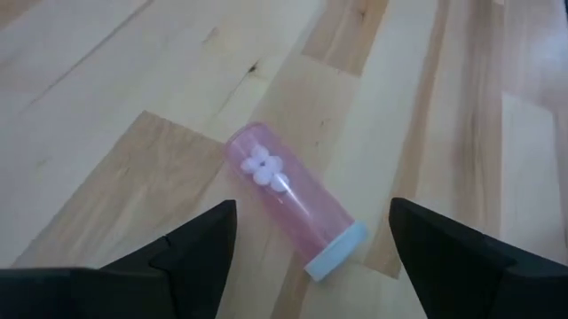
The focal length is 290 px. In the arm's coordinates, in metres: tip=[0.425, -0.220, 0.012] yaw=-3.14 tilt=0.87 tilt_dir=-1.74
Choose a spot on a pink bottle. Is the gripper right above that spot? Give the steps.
Pink bottle: at (326, 235)
Spot straight below the gripper: (308, 218)
Error right in the image ≈ 0.007 m
Error up in the image ≈ -0.006 m
Image right, in the arm's axes = (cos(yaw), sin(yaw)) = (cos(-3.14), sin(-3.14)) = (-1.000, -0.002)
Image up, in the arm's axes = (-sin(yaw), cos(yaw)) = (0.002, -1.000)
Move = error right * image right + error up * image up = 0.007 * (-1.000, -0.002) + (-0.006) * (0.002, -1.000) = (-0.007, 0.006) m
New position = tip + move = (0.425, -0.220) + (-0.007, 0.006) = (0.418, -0.214) m
Distance to move = sqrt((-0.007)^2 + 0.006^2) = 0.009 m
Lined up (within 0.02 m)? 0.009 < 0.02, so yes
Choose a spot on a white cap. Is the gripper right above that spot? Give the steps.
White cap: at (340, 248)
Spot straight below the gripper: (308, 218)
Error right in the image ≈ 0.011 m
Error up in the image ≈ -0.012 m
Image right, in the arm's axes = (cos(yaw), sin(yaw)) = (cos(-3.14), sin(-3.14)) = (-1.000, -0.002)
Image up, in the arm's axes = (-sin(yaw), cos(yaw)) = (0.002, -1.000)
Move = error right * image right + error up * image up = 0.011 * (-1.000, -0.002) + (-0.012) * (0.002, -1.000) = (-0.011, 0.012) m
New position = tip + move = (0.425, -0.220) + (-0.011, 0.012) = (0.414, -0.208) m
Distance to move = sqrt((-0.011)^2 + 0.012^2) = 0.016 m
Lined up (within 0.02 m)? 0.016 < 0.02, so yes
